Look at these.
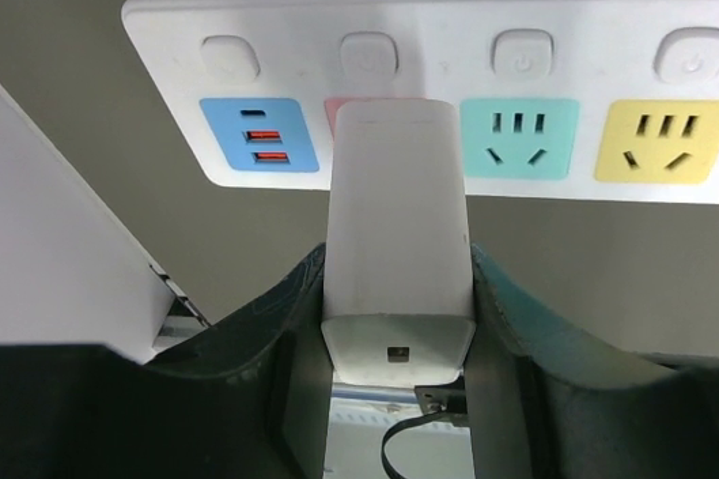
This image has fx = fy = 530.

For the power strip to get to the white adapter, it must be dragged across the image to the left.
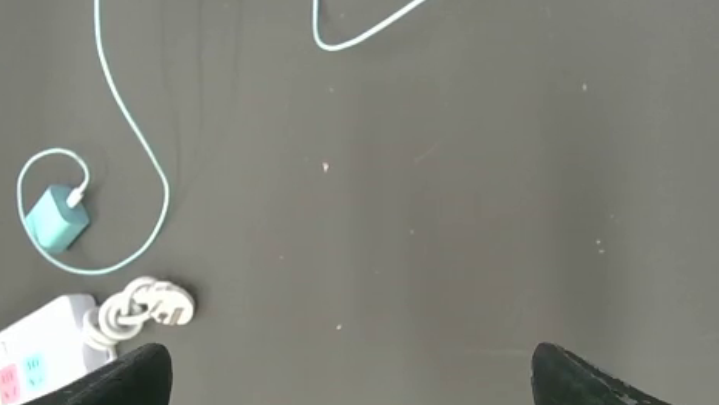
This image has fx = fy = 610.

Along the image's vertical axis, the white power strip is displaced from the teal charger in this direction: down.
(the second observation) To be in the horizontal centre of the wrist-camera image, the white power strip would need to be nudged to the right.
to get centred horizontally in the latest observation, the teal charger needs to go right.
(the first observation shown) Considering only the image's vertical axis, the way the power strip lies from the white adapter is up.
